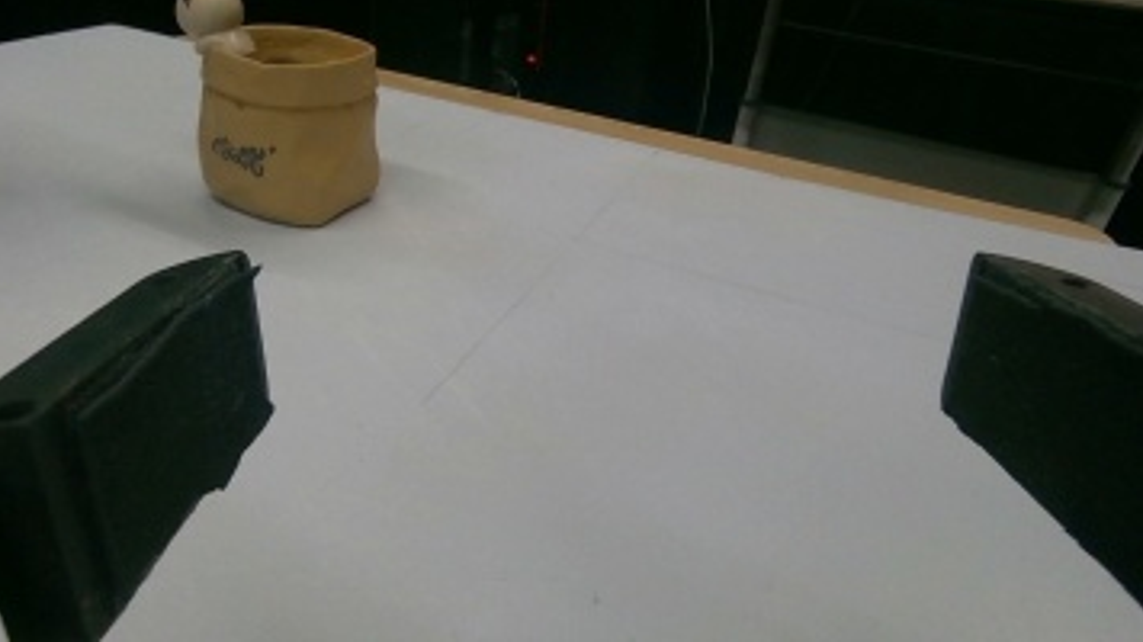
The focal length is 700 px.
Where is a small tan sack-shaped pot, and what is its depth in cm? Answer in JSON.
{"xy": [287, 97], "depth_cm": 29.4}
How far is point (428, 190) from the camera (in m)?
0.375
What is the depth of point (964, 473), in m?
0.221
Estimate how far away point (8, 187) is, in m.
0.337
